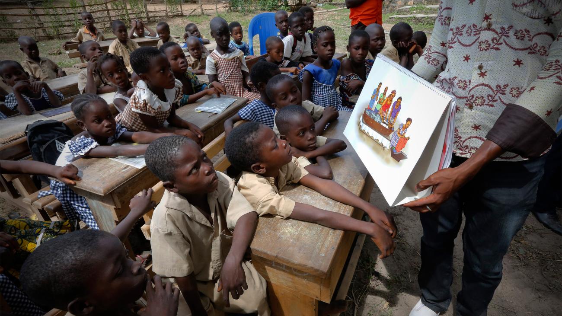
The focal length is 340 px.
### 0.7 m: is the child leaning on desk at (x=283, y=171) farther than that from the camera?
yes

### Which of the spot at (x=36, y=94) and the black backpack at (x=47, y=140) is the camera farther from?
the spot at (x=36, y=94)

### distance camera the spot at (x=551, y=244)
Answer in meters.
1.84 m

